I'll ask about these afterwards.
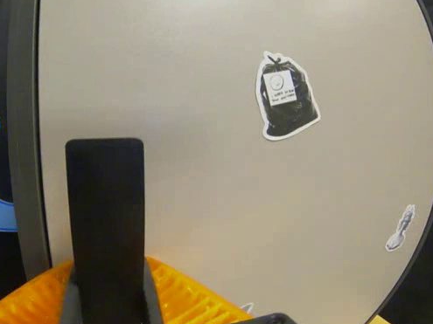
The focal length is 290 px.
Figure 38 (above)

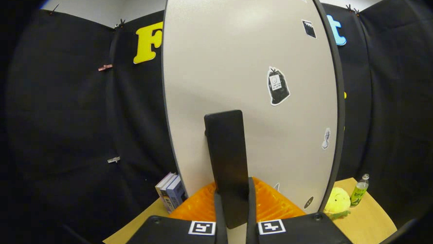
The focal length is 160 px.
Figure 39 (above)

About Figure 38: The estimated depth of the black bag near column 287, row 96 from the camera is 16 cm.
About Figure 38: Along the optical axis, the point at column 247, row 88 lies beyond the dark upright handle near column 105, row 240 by 5 cm.
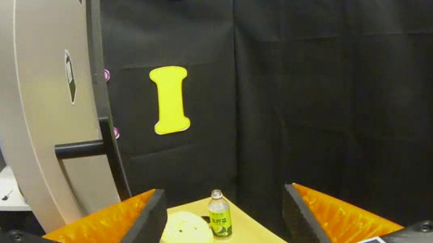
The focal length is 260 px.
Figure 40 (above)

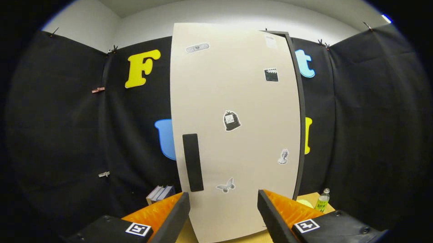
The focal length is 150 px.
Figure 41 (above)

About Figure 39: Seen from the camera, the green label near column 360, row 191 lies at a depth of 39 cm.
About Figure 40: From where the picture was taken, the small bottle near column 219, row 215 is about 72 cm away.
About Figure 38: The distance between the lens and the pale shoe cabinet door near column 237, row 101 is 15 cm.
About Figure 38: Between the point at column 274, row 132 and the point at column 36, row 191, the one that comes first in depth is the point at column 36, row 191.
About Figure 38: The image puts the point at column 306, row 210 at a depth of 18 cm.
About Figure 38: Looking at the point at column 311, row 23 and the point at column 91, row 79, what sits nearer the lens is the point at column 91, row 79.
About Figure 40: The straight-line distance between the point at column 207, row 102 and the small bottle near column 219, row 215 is 59 cm.
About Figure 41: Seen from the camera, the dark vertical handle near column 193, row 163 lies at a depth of 31 cm.
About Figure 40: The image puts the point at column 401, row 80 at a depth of 62 cm.
